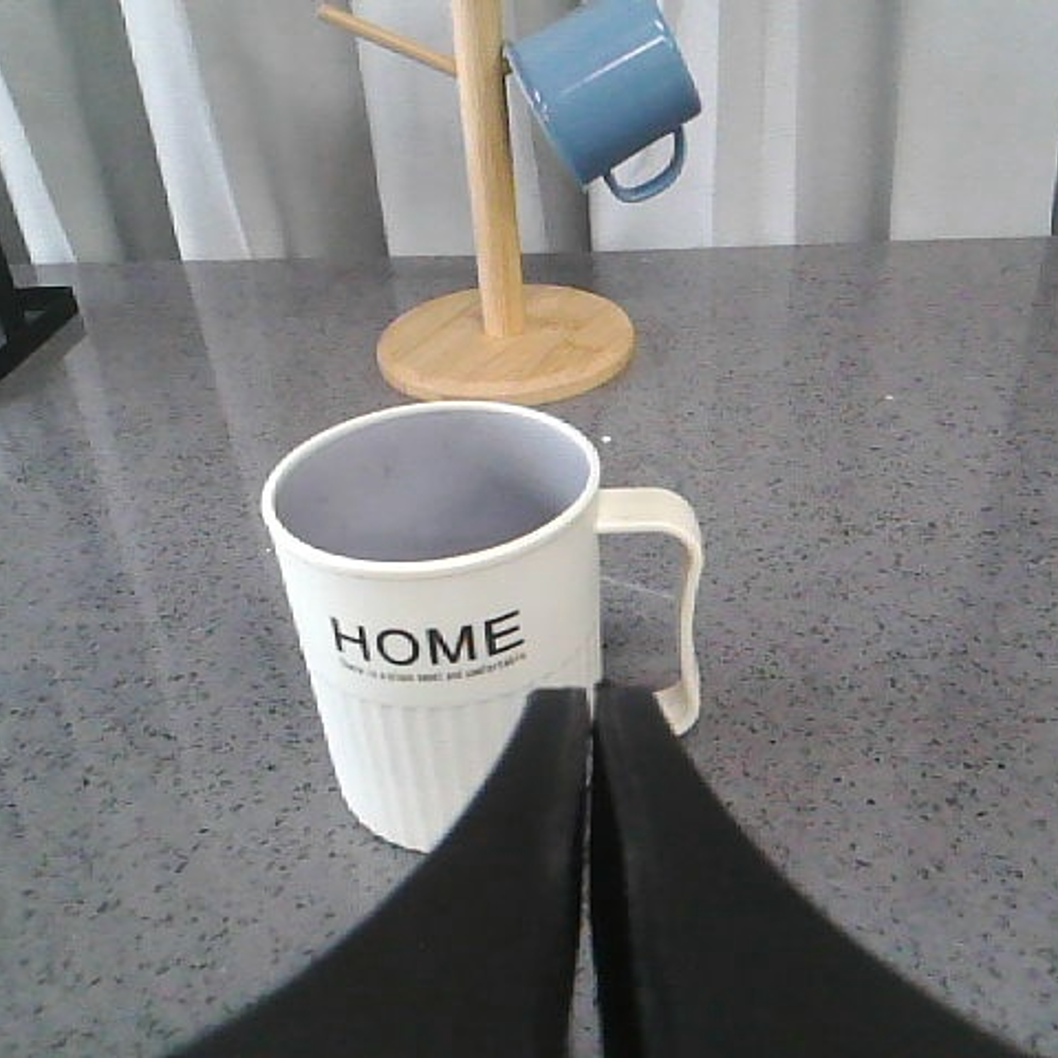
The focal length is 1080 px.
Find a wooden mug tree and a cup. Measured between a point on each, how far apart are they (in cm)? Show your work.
Wooden mug tree: pixel (512, 340), depth ≈ 54.0 cm
Cup: pixel (605, 78), depth ≈ 46.7 cm
Difference in the image plane ≈ 11.1 cm
Depth difference = 54.0 - 46.7 = 7.3 cm
Total distance = sqrt(difference in the image plane^2 + depth difference^2) = sqrt(11.1^2 + 7.3^2) = 13.3 cm
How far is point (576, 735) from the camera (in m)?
0.10
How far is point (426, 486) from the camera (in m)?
0.31
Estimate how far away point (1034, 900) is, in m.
0.27
